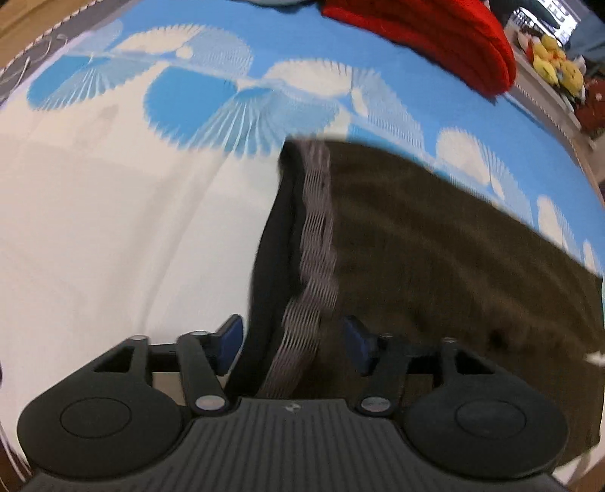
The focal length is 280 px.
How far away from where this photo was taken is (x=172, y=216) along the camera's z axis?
0.842 feet

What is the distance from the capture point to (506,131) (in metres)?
0.528

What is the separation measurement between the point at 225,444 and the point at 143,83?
17.65 inches

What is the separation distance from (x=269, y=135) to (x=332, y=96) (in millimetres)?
142

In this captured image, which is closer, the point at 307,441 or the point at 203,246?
the point at 307,441

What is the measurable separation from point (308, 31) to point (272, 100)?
296 millimetres

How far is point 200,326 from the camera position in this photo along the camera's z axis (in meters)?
0.227

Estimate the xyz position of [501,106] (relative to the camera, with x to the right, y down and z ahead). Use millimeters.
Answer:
(628, -451, 594)

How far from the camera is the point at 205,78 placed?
339 millimetres

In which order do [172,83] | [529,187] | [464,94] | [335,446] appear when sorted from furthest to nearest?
1. [464,94]
2. [529,187]
3. [172,83]
4. [335,446]

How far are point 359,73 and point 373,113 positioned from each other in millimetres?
117

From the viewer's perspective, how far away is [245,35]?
1.348ft

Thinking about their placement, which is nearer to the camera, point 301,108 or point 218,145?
point 218,145

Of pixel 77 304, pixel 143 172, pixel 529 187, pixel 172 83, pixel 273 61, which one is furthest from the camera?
pixel 529 187

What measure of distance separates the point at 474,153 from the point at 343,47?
13.39 inches

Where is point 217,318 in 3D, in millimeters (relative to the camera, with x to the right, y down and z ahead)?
(-67, 55, 233)

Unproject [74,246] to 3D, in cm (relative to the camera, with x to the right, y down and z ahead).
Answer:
(-22.5, -0.8, 22.0)

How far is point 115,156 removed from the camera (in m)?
0.264

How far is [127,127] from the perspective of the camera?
0.923ft

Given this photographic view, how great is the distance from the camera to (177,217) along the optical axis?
0.257 meters

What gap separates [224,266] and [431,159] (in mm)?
344

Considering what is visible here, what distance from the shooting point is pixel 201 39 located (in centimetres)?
38.0
